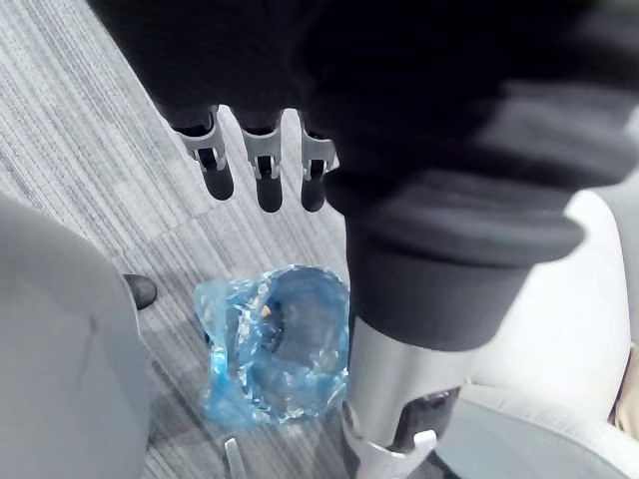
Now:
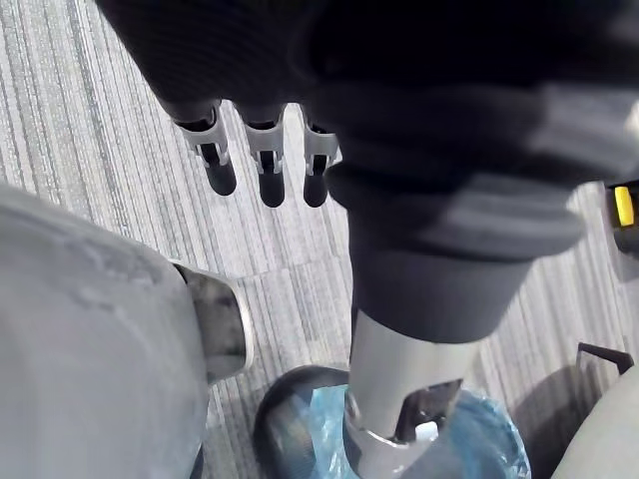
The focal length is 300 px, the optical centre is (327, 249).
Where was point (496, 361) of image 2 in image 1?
hidden
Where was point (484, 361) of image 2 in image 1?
hidden
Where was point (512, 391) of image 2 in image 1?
hidden
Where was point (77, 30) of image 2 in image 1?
out of view
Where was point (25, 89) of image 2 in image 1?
out of view
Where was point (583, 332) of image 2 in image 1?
hidden
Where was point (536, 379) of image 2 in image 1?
hidden
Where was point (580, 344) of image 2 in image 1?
hidden
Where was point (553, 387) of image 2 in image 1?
hidden
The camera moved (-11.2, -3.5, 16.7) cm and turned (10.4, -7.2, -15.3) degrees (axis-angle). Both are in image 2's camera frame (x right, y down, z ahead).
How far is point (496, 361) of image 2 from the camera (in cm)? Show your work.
In image 1: hidden, so can't triangulate
Estimated depth ≈ 63.2 cm
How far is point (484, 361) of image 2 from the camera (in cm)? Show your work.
In image 1: hidden, so can't triangulate
Estimated depth ≈ 61.7 cm
